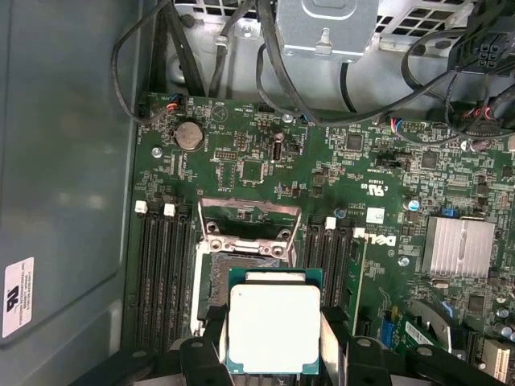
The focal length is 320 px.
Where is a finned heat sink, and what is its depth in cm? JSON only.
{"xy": [458, 244], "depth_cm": 23.6}
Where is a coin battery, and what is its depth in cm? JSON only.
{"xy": [189, 136], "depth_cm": 23.5}
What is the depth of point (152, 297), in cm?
24.6
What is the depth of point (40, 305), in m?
0.151
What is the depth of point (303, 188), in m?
0.244
